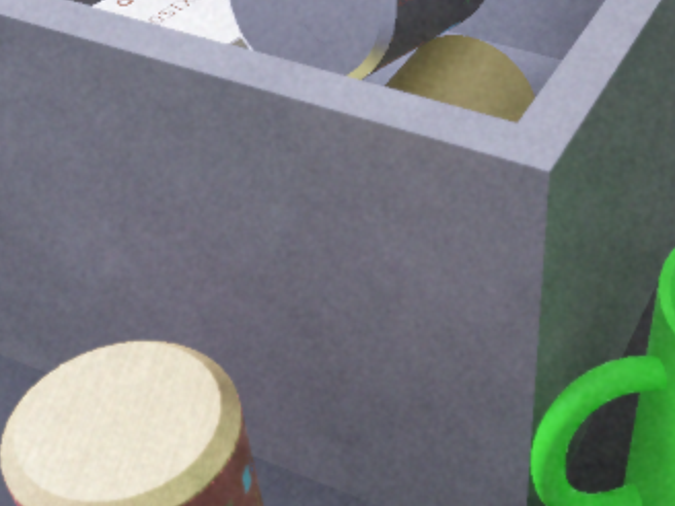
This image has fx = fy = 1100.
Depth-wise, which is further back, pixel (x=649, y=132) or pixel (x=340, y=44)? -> pixel (x=340, y=44)
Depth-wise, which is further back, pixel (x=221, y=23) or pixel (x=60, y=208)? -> pixel (x=221, y=23)
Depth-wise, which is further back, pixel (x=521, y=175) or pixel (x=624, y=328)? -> pixel (x=624, y=328)
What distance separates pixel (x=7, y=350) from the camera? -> around 45.2 centimetres
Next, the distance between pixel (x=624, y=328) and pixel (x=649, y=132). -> around 9.8 centimetres
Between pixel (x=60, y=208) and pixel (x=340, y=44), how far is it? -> around 12.2 centimetres
